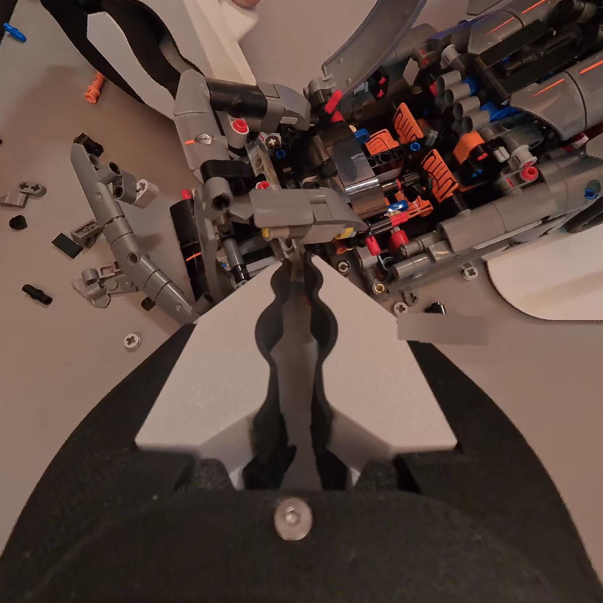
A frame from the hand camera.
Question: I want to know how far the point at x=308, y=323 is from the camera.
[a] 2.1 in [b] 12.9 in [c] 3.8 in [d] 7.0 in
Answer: [d]

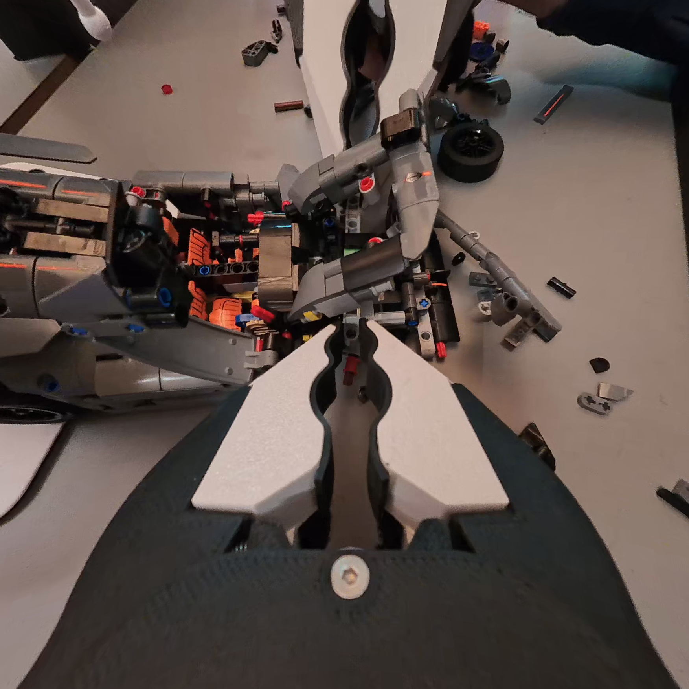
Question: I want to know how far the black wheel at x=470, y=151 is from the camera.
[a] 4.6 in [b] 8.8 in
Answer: [b]

